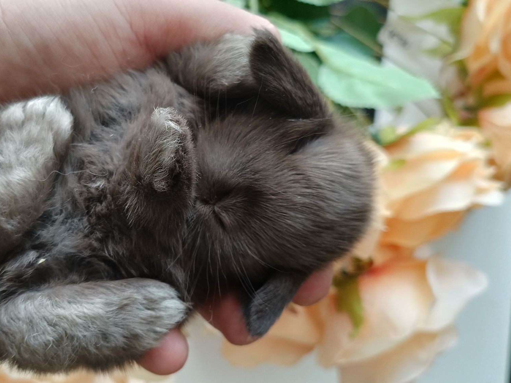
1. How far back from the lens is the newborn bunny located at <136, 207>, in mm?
I'd say 153 mm.
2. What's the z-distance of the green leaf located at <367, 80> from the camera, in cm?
Roughly 20 cm.
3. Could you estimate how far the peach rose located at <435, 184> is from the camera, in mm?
Somewhere near 194 mm.
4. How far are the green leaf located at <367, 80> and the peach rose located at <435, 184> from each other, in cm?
Somewhere around 4 cm.
